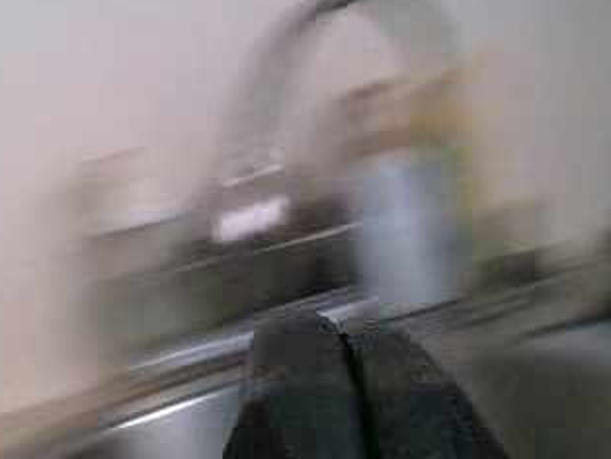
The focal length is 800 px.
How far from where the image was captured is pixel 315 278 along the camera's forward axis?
60.6 centimetres

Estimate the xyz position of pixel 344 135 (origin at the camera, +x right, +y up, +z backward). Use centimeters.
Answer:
(3.2, 7.7, -66.5)

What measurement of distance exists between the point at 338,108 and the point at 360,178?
75 mm

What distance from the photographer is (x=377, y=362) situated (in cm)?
7.9

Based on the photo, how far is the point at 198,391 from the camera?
0.546m

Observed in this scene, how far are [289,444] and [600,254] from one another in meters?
0.737

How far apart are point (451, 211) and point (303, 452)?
22.57 inches

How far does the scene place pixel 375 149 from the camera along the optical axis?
0.630 metres

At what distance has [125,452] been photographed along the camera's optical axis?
1.656 feet

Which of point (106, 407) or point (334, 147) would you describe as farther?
point (334, 147)

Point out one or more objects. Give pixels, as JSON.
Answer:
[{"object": "blurred curved chrome tap", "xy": [268, 86]}]

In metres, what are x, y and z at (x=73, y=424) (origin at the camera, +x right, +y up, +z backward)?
(-0.156, -0.131, -0.522)

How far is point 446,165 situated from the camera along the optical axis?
0.633 meters

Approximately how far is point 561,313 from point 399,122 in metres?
0.201

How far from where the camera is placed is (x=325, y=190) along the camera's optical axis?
2.170ft

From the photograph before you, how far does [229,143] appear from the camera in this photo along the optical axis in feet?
2.112
